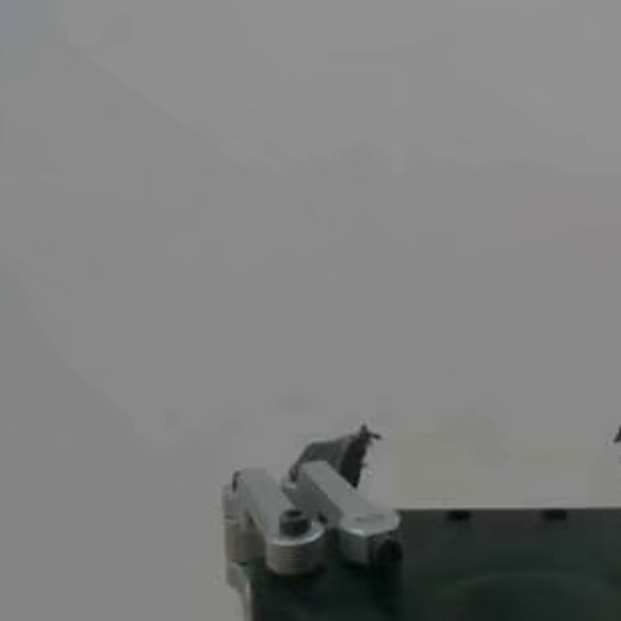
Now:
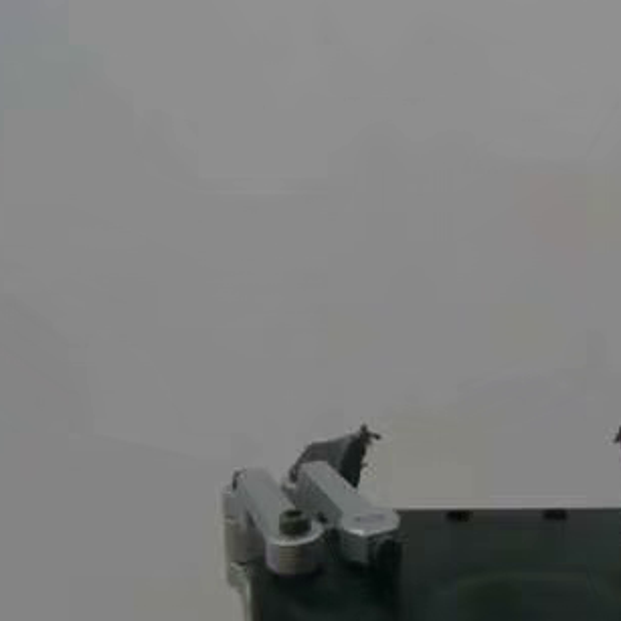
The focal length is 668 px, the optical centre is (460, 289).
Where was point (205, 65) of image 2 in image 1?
[168, 42]
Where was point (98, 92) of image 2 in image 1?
[54, 63]
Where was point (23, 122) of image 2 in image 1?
out of view
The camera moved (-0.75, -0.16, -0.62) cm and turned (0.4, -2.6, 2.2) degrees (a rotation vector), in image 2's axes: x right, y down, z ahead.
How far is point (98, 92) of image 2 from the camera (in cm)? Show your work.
Match in image 1: (54, 63)
Lens distortion: small
Corrected for the turn = (54, 63) rotated by (-0.4, 2.6, -2.2) degrees = (87, 89)
Shift in x = 87 - 98 = -11 px
Pixels from centre = 87 - 460 = -373 px
Depth = (focal length * move right - pixels from centre * move ahead) / shift = (668 * (-0.75) - (-373) * (-0.62)) / (-11) = (-501 - 231.26) / (-11) = -732.26 / (-11) = 66.6 cm
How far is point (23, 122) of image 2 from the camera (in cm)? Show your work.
Match in image 1: out of view, so can't triangulate
Depth by eye ~ 65.2 cm
